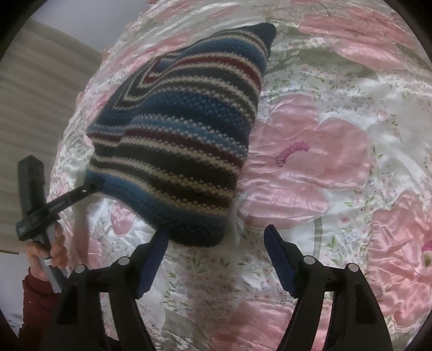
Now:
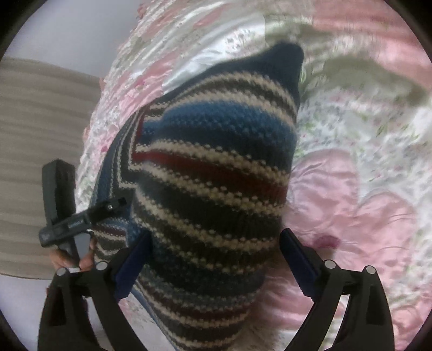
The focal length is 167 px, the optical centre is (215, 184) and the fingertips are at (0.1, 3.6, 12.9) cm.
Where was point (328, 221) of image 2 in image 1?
[298, 133]
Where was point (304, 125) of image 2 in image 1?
[281, 80]
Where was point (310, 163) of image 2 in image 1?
[284, 100]
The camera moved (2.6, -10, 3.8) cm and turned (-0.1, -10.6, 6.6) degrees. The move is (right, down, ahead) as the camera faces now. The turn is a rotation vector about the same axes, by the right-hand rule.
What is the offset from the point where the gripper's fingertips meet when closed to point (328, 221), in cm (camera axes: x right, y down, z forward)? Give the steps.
Match in image 1: (298, 133)
Lens distortion: too large to triangulate
Depth by eye ≈ 11.0 cm
Right of the camera ≈ 9.1 cm
Down from the camera ≈ 3.0 cm
From the fingertips = (right, down, depth) − fingertips = (9.1, 3.0, 11.0) − (0.1, 3.6, 12.9) = (9.0, -0.6, -1.9) cm
Would closing now pinch that exact spot? no
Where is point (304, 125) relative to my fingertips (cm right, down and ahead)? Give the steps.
Match in image 1: (281, 80)
Lens distortion: too large to triangulate
Depth by eye ≈ 12.5 cm
Right of the camera ≈ 7.8 cm
Down from the camera ≈ -5.2 cm
From the fingertips = (right, down, depth) − fingertips = (7.8, -5.2, 12.5) − (0.1, 3.6, 12.9) = (7.7, -8.8, -0.4) cm
Would closing now pinch that exact spot? no
